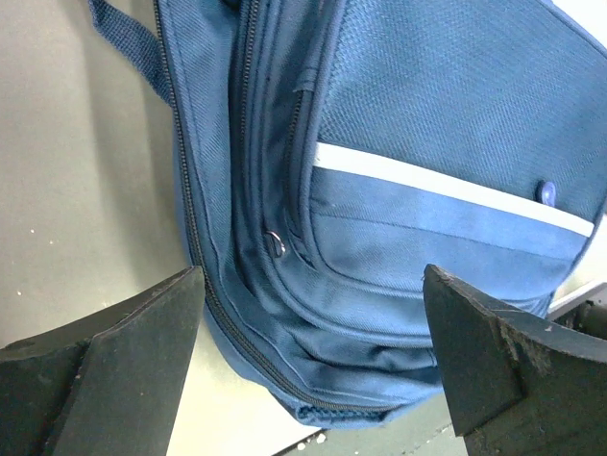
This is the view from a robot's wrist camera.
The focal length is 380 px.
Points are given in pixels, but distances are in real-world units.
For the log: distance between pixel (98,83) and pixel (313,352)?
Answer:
Roughly 168 mm
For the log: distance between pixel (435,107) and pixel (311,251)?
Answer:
Roughly 87 mm
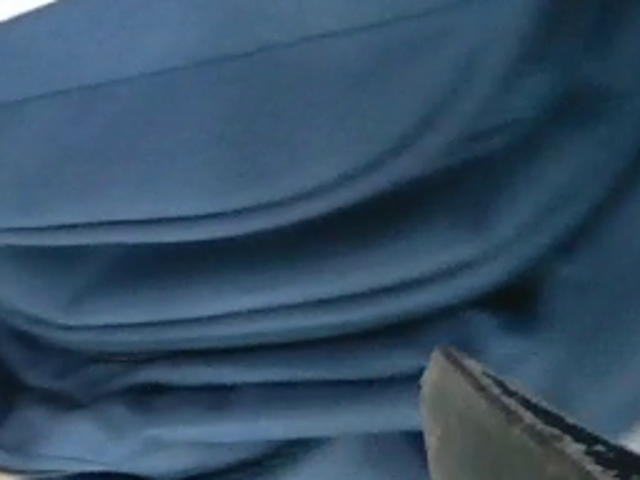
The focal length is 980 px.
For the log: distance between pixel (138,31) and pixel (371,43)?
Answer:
Roughly 57 mm
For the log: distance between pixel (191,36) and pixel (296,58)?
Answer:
Roughly 26 mm
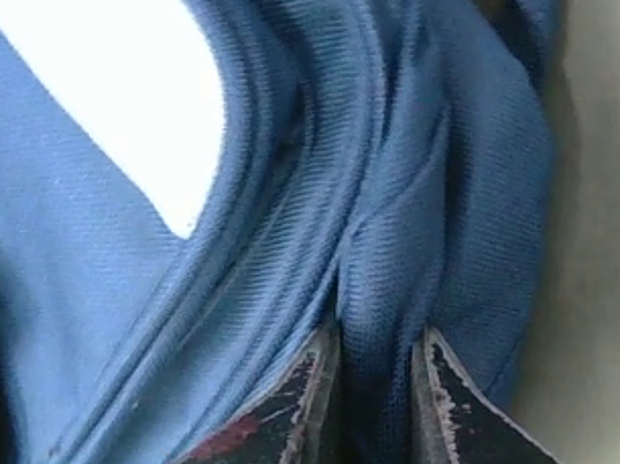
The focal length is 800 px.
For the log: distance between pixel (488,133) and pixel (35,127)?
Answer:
Roughly 92 mm
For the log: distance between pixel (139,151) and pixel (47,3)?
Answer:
Roughly 36 mm
